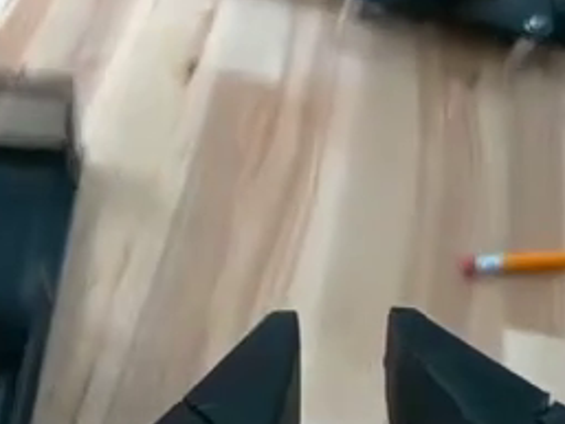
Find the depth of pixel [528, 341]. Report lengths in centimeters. approximately 33.0 centimeters
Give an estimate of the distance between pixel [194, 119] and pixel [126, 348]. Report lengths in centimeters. approximately 12.8 centimeters
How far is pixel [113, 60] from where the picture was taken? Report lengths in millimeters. approximately 384 millimeters
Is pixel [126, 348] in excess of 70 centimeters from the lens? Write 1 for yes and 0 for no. 0
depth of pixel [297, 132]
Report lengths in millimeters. approximately 376 millimeters
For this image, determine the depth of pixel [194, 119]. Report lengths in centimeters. approximately 37.1 centimeters
